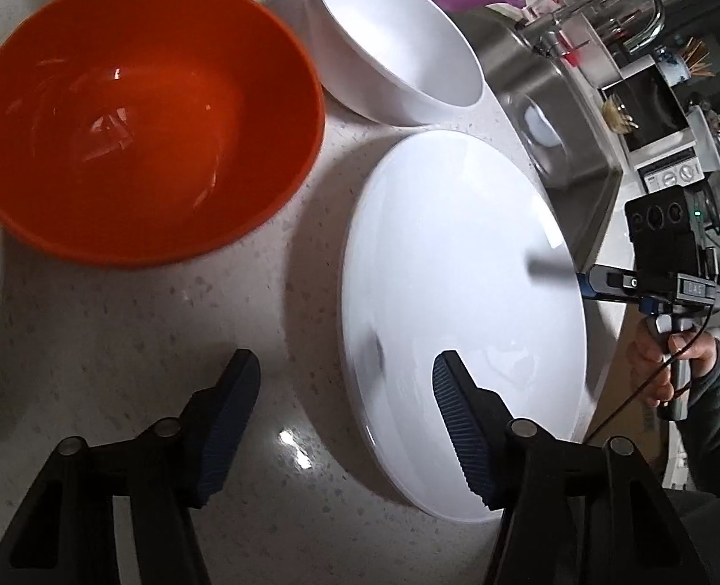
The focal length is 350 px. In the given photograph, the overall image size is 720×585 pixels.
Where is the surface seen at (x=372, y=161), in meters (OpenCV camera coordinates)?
(0.008, -0.076, 0.194)

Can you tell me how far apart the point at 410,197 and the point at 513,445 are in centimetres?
14.0

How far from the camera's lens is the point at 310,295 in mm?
161

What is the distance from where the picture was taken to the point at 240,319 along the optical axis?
14.2 centimetres

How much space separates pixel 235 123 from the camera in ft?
0.463

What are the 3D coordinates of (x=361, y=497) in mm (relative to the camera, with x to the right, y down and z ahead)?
(1, 106, 160)

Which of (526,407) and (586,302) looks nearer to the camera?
(526,407)

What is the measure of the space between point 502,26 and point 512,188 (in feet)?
2.008

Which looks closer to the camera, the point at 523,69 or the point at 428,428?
the point at 428,428

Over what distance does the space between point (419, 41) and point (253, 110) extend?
0.158m

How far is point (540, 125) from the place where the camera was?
0.823m

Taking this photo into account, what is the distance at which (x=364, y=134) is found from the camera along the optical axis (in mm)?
195

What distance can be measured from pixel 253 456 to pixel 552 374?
8.58 inches

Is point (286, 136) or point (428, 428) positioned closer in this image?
point (286, 136)

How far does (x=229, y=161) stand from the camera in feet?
0.457

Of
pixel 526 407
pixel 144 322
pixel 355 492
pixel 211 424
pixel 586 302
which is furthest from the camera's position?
pixel 586 302

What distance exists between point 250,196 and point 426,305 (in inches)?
4.28

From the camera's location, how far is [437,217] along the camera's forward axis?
0.198 metres

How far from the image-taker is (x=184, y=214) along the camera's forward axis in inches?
5.17

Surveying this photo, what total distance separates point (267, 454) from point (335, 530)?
0.057m

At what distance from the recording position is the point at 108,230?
10.9cm

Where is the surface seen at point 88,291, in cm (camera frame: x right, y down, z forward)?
(-10.6, 0.1, 10.8)

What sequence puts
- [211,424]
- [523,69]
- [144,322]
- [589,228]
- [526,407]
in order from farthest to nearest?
[523,69], [589,228], [526,407], [144,322], [211,424]
